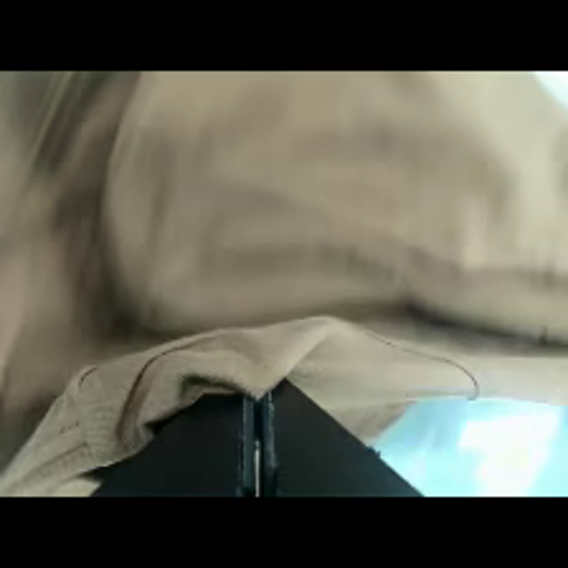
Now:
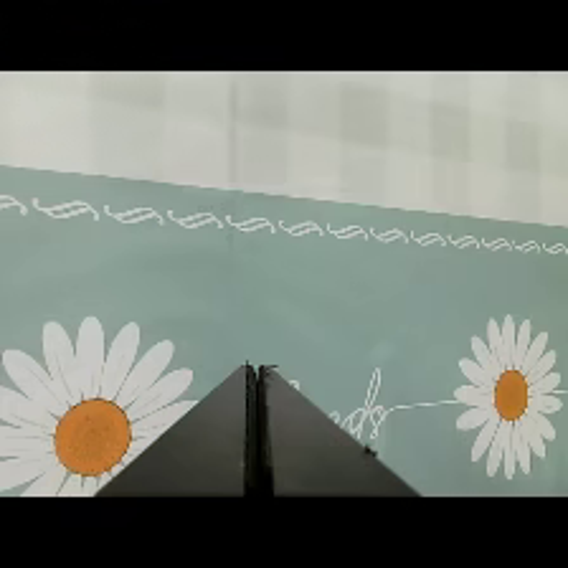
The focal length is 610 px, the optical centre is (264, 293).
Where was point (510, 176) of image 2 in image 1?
out of view
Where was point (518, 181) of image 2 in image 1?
out of view
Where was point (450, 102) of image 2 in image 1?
out of view
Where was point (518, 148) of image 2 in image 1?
out of view
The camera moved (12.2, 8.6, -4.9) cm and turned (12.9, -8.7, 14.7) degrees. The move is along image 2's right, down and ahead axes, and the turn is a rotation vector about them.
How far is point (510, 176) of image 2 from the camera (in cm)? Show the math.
In image 1: out of view, so can't triangulate
Depth ~ 46.5 cm
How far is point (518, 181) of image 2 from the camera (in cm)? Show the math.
In image 1: out of view, so can't triangulate
Depth ~ 46.9 cm
